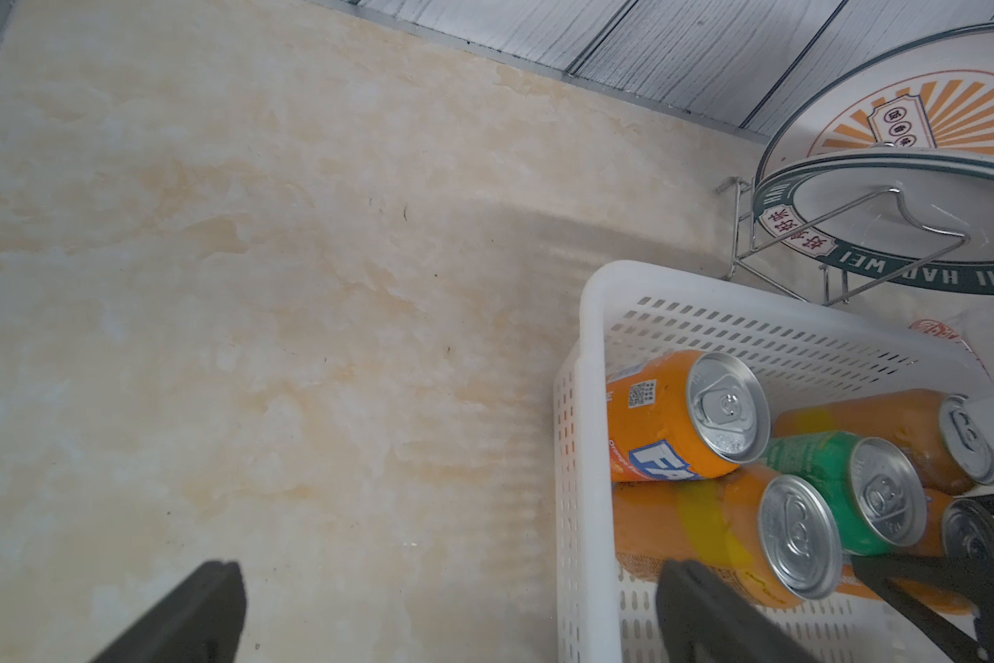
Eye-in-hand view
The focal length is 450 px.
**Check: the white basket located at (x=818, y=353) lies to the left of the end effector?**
No.

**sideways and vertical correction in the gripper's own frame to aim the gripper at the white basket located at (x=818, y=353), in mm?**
Shift 277 mm to the right and 85 mm down.

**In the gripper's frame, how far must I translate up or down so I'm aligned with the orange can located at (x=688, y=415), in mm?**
The TCP, moving up or down in the gripper's own frame to center on the orange can located at (x=688, y=415), needs to go 54 mm down.

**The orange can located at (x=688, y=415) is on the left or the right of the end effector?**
Right, I think.

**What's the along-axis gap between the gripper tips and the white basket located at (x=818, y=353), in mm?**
About 214 mm, forward only.

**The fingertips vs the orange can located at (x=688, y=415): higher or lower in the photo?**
The fingertips are lower in the photo.

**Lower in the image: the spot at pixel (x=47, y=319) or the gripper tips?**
In the image, the gripper tips appear lower than the spot at pixel (x=47, y=319).

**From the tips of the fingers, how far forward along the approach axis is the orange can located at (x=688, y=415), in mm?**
Close to 113 mm.

